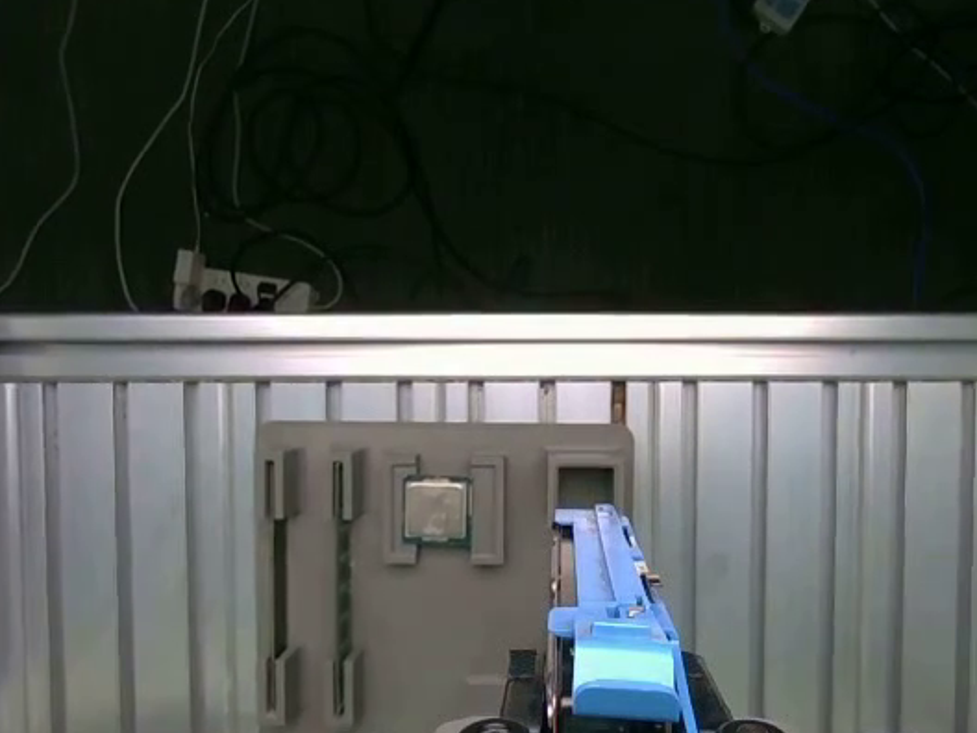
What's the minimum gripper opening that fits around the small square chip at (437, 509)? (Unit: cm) Looks like 3.4 cm.
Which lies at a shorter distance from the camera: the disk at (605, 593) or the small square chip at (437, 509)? The disk is in front.
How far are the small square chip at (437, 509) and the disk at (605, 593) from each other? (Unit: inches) Around 9.3 in, point to point.
